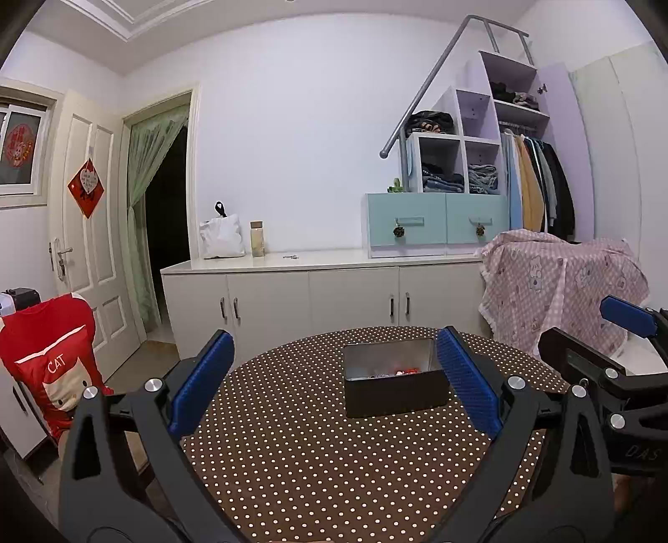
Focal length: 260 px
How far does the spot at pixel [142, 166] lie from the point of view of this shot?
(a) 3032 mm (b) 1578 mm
b
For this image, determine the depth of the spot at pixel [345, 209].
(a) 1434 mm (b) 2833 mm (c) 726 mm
a
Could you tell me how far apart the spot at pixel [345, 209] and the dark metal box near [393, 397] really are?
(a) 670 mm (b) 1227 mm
b
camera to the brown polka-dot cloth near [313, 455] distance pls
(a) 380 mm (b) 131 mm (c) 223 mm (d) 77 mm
c
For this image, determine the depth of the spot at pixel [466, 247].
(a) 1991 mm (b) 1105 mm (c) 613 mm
b
